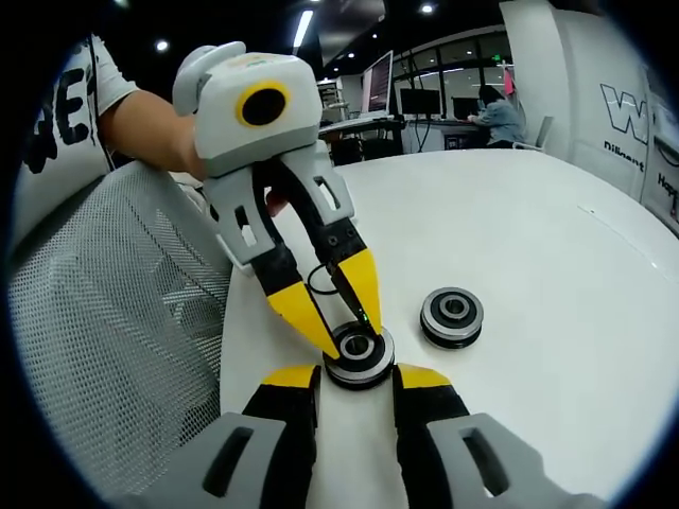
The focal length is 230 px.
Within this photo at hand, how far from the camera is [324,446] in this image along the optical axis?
3.47 inches

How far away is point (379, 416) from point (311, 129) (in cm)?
16.9

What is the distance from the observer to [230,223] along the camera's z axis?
0.364ft

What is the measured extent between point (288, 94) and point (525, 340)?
0.21m

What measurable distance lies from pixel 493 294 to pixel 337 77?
16.712 feet

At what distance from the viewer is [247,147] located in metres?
0.10

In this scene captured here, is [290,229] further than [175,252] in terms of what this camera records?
Yes

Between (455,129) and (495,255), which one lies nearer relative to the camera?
(495,255)

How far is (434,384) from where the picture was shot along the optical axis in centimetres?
7.8

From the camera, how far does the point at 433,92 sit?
1.96 metres

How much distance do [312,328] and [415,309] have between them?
0.08m

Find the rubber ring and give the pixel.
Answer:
(330, 367)

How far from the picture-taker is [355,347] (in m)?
0.12

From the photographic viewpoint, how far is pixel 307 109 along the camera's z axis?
10.2 cm

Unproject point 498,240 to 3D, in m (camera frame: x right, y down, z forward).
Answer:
(0.162, -0.022, 0.207)

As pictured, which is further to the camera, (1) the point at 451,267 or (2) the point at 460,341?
(1) the point at 451,267

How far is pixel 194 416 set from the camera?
113 mm

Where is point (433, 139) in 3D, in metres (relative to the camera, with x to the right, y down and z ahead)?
(0.758, -1.098, 1.726)
